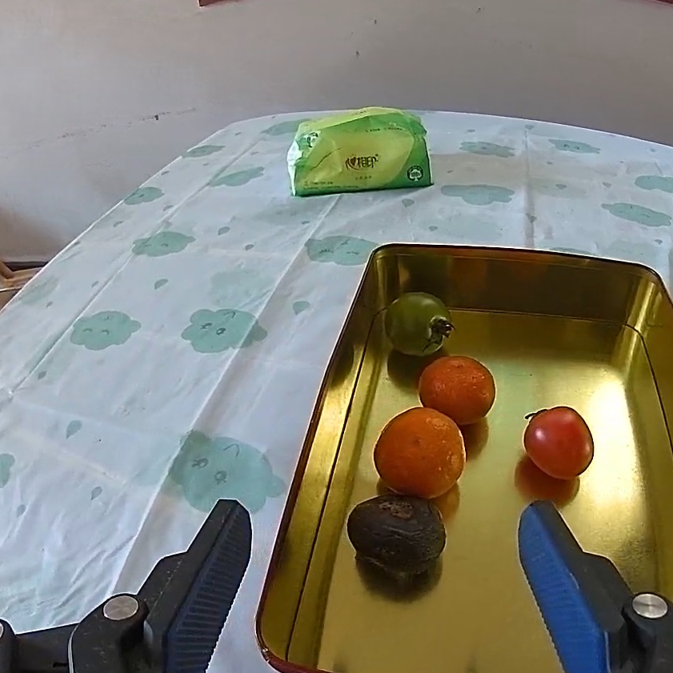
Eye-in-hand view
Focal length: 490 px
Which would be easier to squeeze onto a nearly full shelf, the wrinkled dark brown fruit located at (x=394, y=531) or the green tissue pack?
The wrinkled dark brown fruit
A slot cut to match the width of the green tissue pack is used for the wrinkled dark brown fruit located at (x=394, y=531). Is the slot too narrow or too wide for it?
Too wide
